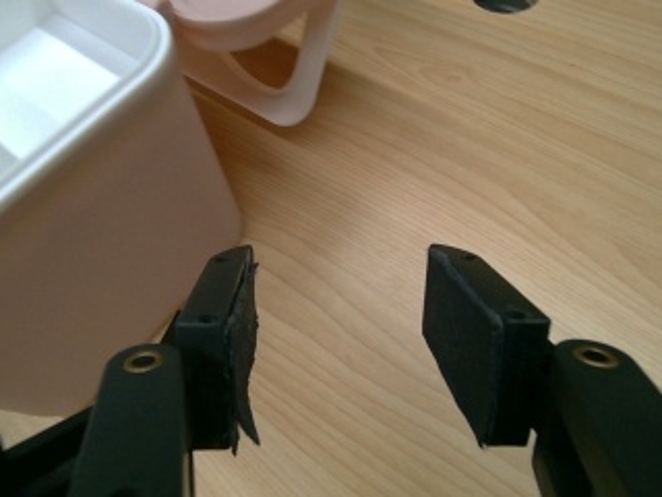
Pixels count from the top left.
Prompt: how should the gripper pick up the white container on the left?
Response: put one finger inside the rim and one outside, then close gently on the wall.

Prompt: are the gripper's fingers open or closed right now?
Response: they're open, with nothing held between them.

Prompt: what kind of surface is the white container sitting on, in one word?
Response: table

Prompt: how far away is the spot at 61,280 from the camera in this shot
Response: About 6.4 inches from the camera.

